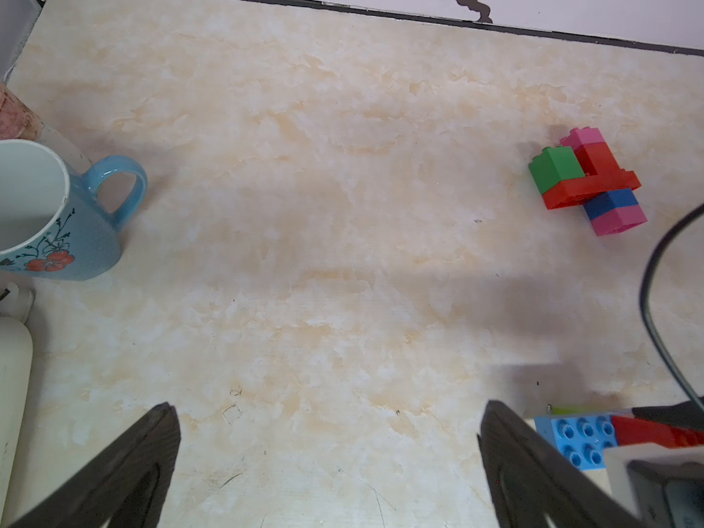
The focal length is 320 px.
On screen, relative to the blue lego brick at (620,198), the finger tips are lower.
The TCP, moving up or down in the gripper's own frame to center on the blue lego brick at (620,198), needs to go 1.1 inches down.
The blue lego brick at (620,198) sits 16.3 inches from the gripper's fingertips.
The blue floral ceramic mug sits 11.5 inches from the gripper's fingertips.
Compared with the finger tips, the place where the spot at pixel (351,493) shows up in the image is lower.
